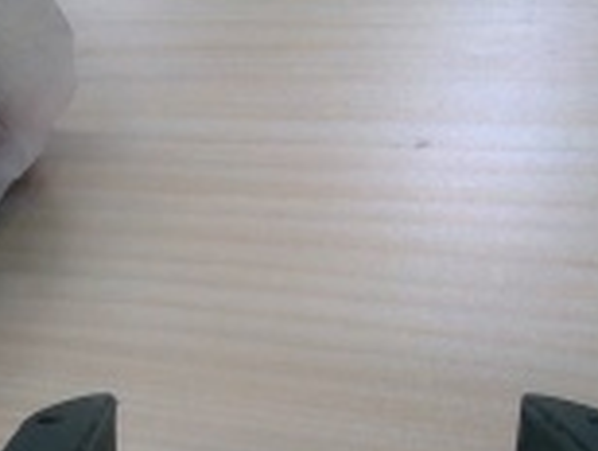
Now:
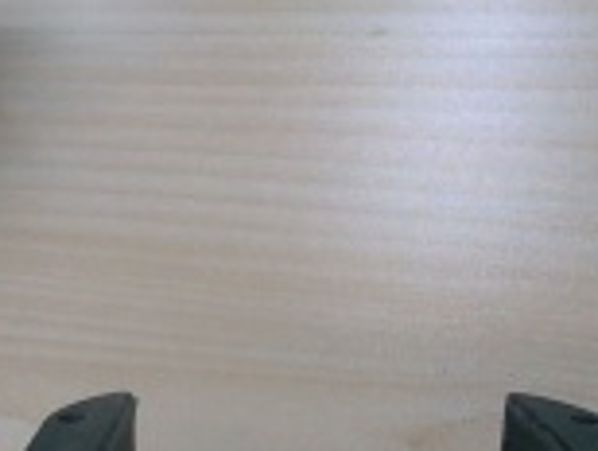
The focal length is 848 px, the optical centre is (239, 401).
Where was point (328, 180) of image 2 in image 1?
[380, 298]
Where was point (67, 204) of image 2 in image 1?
[143, 317]
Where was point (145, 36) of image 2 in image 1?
[205, 144]
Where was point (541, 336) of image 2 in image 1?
out of view
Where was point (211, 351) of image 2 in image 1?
out of view
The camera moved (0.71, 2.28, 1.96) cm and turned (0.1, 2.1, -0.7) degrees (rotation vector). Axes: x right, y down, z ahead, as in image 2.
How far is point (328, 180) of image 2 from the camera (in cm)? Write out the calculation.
In image 1: (380, 298)
Lens distortion: small
Corrected for the turn = (380, 298) rotated by (-0.1, -2.1, 0.7) degrees = (349, 302)
Shift in y = 302 - 180 = 122 px
Pixels from centre = 302 - 401 = -99 px
Depth = (focal length × move down - pixels from centre × move ahead) / shift = (848 × 2.28 - (-99) × 1.96) / 122 = (1933.44 - (-194.04)) / 122 = 2127.48 / 122 = 17.4 cm
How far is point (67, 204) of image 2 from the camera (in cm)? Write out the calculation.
In image 1: (143, 317)
Lens distortion: small
Corrected for the turn = (143, 317) rotated by (-0.1, -2.1, 0.7) degrees = (112, 317)
Shift in y = 317 - 204 = 113 px
Pixels from centre = 317 - 401 = -84 px
Depth = (focal length × move down - pixels from centre × move ahead) / shift = (848 × 2.28 - (-84) × 1.96) / 113 = (1933.44 - (-164.64)) / 113 = 2098.08 / 113 = 18.6 cm
